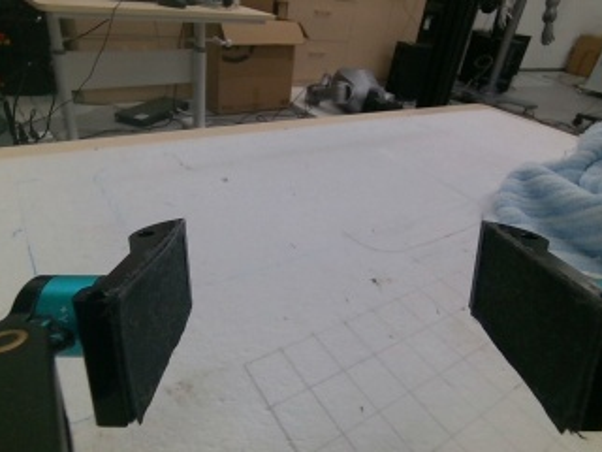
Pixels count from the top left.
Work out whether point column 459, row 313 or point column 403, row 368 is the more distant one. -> point column 459, row 313
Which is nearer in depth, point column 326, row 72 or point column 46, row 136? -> point column 46, row 136
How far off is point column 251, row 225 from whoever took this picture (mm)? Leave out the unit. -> 284
